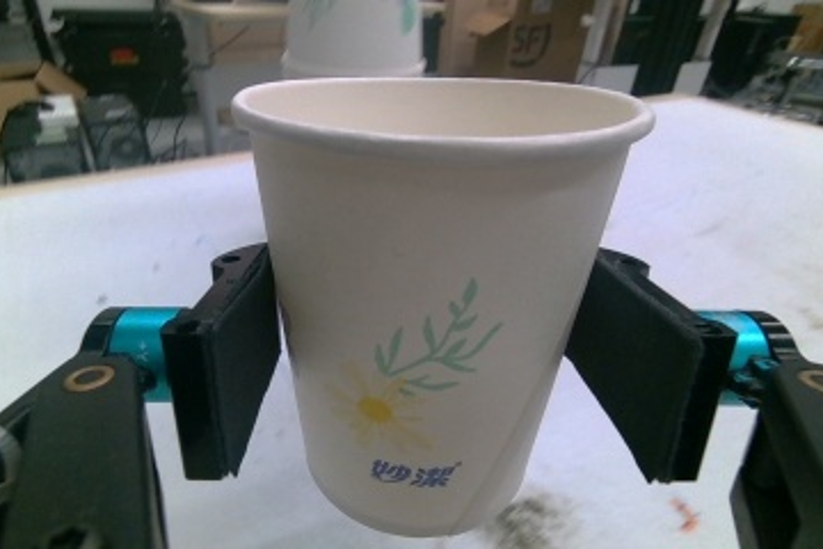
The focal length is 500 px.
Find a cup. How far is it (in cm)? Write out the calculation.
Pixel: (350, 40)
Edge pixels: (286, 38), (419, 38)
Span in pixels = 419 - 286 = 133 px
Real span ≈ 6.3 cm
Depth = focal length × real span / span in pixels = 500 × 6.3 / 133 = 23.7 cm
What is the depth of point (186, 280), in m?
0.257
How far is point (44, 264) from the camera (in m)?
0.263
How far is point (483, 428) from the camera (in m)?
0.085
